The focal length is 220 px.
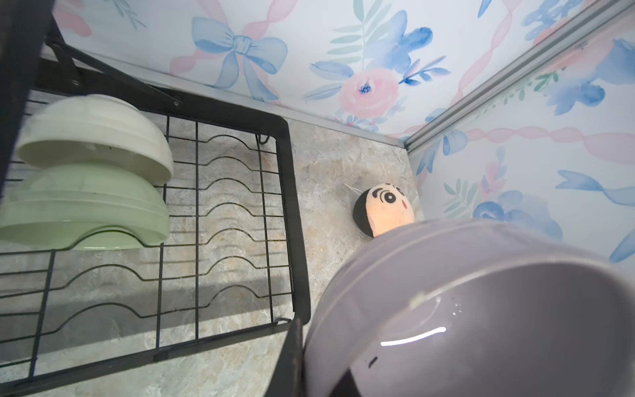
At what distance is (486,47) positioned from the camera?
41.6 centimetres

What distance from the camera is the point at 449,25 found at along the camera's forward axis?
14.52 inches

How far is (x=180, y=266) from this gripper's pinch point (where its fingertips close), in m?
0.25

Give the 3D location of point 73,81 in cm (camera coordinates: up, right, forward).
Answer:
(12.4, -26.1, 24.2)

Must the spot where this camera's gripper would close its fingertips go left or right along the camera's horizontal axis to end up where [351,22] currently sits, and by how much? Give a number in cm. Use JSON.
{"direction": "right", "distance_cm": 5.9}

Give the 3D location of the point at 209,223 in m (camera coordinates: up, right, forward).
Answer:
(-0.028, -0.145, 0.312)

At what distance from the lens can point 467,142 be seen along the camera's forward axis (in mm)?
542

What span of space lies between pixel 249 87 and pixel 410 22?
0.962 feet

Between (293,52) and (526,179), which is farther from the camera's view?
(526,179)

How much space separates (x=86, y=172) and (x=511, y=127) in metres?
0.68

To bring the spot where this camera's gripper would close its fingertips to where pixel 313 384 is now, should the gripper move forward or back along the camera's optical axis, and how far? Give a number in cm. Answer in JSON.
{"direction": "back", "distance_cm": 3.1}

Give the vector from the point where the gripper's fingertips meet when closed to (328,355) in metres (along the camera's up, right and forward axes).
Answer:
(0.008, 0.004, -0.030)

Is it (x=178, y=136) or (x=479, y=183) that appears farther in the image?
(x=479, y=183)

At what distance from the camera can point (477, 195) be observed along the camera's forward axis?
20.48 inches

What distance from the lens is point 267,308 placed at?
1.041ft

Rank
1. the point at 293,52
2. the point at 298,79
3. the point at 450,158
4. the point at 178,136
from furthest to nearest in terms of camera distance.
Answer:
the point at 450,158, the point at 298,79, the point at 293,52, the point at 178,136

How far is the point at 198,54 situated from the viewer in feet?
1.16

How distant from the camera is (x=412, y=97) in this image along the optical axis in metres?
0.51

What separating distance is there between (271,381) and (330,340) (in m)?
0.02

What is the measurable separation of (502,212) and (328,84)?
449 millimetres

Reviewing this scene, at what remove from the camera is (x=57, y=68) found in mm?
229

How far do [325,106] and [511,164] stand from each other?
41.2 centimetres

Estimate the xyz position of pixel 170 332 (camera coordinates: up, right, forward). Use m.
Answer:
(-0.142, -0.166, 0.258)

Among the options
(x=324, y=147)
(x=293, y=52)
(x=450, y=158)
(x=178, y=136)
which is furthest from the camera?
(x=450, y=158)

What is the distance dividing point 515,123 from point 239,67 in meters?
0.56

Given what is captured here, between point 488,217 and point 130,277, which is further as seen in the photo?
point 488,217

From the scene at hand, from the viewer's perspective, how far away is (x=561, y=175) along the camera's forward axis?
0.41 meters
